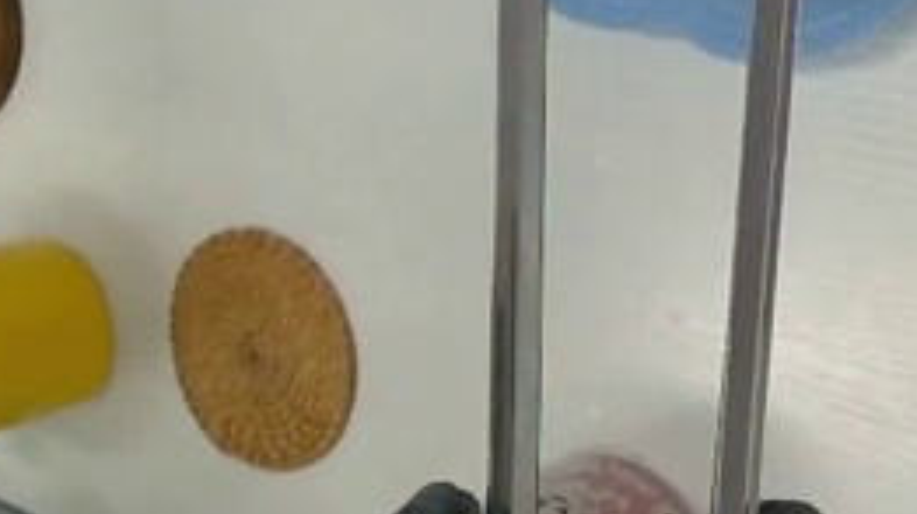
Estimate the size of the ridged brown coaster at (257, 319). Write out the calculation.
Actual size ~ 10.4 cm
Edges: (264, 232), (264, 466)
Size in the image = 466 - 232 = 234 px
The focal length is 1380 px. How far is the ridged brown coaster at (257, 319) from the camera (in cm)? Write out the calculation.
Distance = focal length * actual size / size in the image = 1380 * 10.4 / 234 = 61.3 cm
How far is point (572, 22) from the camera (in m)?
0.490
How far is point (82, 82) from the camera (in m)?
0.626
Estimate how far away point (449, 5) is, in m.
0.516
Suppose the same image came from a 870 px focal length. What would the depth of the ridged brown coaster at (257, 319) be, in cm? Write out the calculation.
Distance = focal length * actual size / size in the image = 870 * 10.4 / 234 = 38.7 cm
